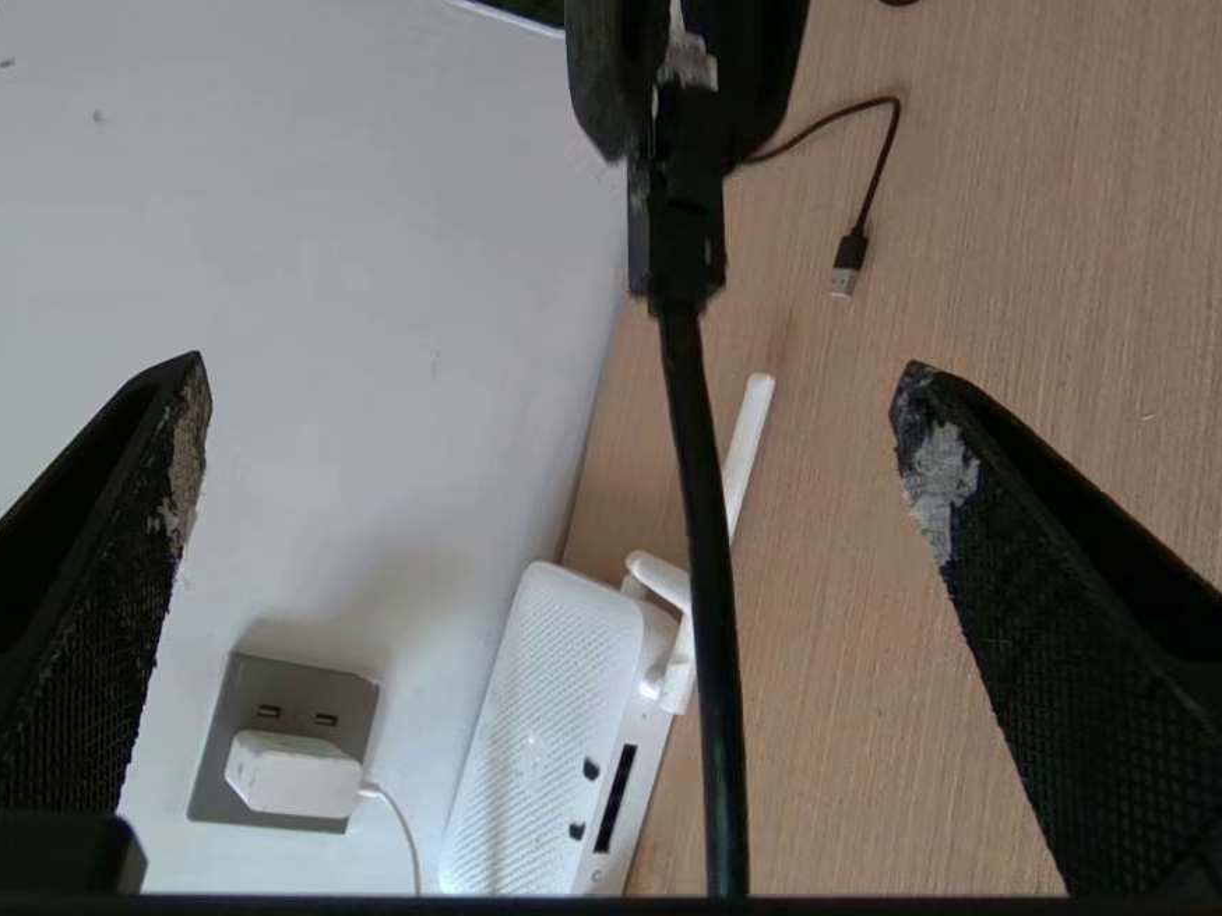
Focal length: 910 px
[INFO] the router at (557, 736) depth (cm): 48.3
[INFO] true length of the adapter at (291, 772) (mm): 71
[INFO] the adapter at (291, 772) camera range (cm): 46.1
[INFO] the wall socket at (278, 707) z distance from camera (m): 0.495
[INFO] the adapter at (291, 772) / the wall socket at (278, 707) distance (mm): 43
